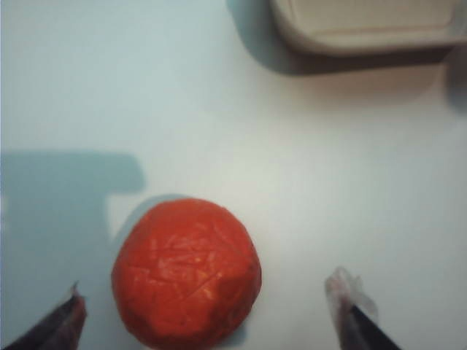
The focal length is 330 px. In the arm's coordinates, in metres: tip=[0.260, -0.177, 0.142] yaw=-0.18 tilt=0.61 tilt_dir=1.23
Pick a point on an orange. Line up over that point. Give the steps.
Orange: pixel (187, 273)
Going straight down, the gripper lands at: (205, 277)
Gap right in the picture: about -0.007 m
Gap up in the picture: about 0.001 m
Picture right, in the arm's axes = (cos(yaw), sin(yaw)) = (cos(-0.18), sin(-0.18)) = (0.984, -0.179)
Picture up, in the arm's axes = (-sin(yaw), cos(yaw)) = (0.179, 0.984)
Move = gap right * picture right + gap up * picture up = -0.007 * (0.984, -0.179) + 0.001 * (0.179, 0.984) = (-0.007, 0.002) m
Target = tip + move = (0.260, -0.177) + (-0.007, 0.002) = (0.253, -0.175) m
Length of the move = sqrt((-0.007)^2 + 0.002^2) = 0.007 m
Lined up before the move (within 0.02 m)? 0.007 < 0.02, so yes
